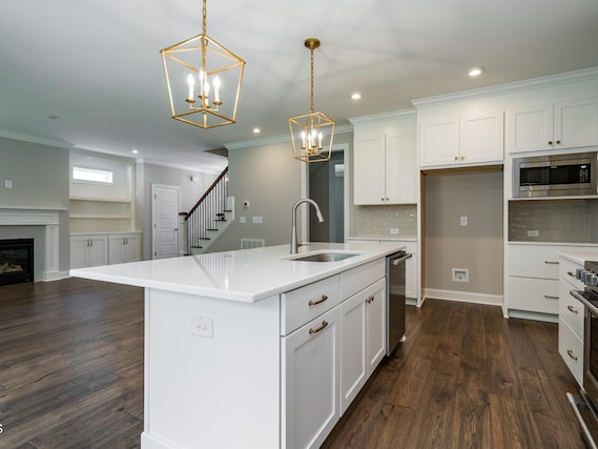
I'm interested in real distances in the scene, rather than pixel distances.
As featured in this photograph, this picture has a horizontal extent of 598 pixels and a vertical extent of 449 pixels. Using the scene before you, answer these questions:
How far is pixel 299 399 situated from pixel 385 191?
3.66m

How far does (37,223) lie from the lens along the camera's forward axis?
19.7 feet

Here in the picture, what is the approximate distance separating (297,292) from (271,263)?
0.58 meters

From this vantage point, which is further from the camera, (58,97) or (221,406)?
(58,97)

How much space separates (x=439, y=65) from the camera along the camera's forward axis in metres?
3.22

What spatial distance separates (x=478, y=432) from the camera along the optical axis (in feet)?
5.63

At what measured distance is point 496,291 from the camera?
4225mm

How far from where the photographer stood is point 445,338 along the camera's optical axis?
310 centimetres

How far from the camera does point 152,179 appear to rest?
27.0 feet

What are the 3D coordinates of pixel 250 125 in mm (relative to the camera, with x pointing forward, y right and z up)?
(5264, -754, 1549)

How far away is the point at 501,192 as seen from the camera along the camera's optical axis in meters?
4.15

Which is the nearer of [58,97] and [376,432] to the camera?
[376,432]

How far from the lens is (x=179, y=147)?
268 inches

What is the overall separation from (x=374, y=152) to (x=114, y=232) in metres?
5.95

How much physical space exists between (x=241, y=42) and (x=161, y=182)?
6.37 metres

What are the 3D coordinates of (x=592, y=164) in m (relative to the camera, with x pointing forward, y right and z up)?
(3.25, 2.89, 0.59)

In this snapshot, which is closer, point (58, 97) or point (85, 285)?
point (58, 97)

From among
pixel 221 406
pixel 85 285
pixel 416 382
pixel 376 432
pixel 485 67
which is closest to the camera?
pixel 221 406

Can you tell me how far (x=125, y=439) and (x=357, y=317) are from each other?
1355 millimetres

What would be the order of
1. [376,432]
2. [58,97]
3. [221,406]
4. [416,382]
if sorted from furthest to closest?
[58,97] > [416,382] > [376,432] > [221,406]

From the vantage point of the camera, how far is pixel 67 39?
9.18ft

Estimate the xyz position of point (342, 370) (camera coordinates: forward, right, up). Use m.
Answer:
(1.72, 0.22, -0.75)

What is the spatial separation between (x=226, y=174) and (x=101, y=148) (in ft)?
8.39
